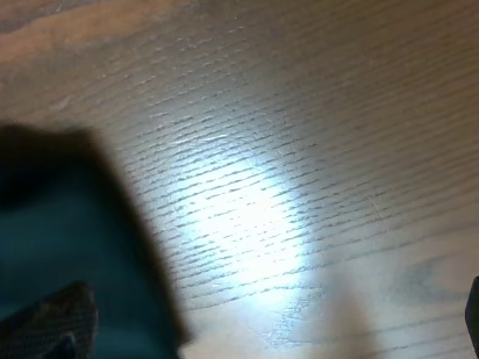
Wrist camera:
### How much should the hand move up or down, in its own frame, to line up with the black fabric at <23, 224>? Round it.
In gripper coordinates, the vertical correction needed to align with the black fabric at <23, 224> is 4 centimeters down.

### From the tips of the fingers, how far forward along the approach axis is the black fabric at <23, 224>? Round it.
Only counting the approach direction, the black fabric at <23, 224> is forward of the fingertip plane by 10 centimeters.

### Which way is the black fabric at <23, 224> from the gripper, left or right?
With the gripper as reference, the black fabric at <23, 224> sits to the left.

